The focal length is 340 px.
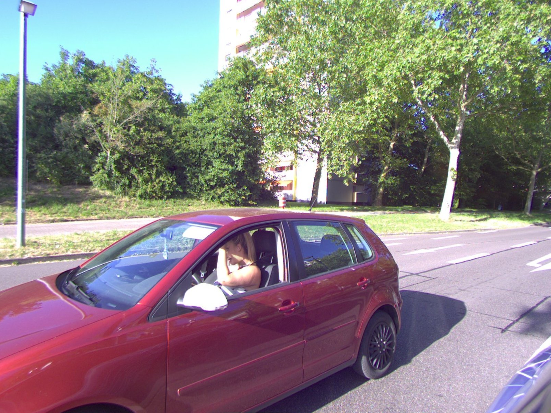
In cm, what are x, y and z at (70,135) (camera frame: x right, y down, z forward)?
(-1167, -387, 1867)

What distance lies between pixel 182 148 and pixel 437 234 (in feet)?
50.0

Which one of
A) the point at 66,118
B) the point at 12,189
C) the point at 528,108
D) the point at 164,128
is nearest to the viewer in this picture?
the point at 12,189

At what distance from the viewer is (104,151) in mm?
18796

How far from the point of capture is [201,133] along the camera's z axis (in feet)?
74.4

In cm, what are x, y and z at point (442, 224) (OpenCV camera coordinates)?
(956, 97, 2039)

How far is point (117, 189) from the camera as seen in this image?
18438 millimetres

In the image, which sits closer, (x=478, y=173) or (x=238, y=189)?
(x=238, y=189)

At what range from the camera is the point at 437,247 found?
12.2 metres

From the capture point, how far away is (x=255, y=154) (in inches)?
933

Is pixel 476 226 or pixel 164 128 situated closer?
pixel 476 226

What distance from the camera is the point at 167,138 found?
21.3 metres

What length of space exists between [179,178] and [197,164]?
1428mm

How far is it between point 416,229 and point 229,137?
12.6 meters

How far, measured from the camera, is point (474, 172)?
140 feet

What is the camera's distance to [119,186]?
18492 millimetres

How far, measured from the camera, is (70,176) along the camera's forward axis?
18361mm

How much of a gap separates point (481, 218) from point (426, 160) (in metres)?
15.9

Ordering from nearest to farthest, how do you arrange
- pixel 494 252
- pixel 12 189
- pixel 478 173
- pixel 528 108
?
pixel 494 252
pixel 12 189
pixel 528 108
pixel 478 173

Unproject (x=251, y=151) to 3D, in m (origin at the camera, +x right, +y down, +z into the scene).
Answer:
(-1.70, -3.65, 23.38)

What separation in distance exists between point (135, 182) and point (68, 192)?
3.53 m

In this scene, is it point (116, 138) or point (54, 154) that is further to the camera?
point (116, 138)

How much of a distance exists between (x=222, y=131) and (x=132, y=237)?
20.3 metres
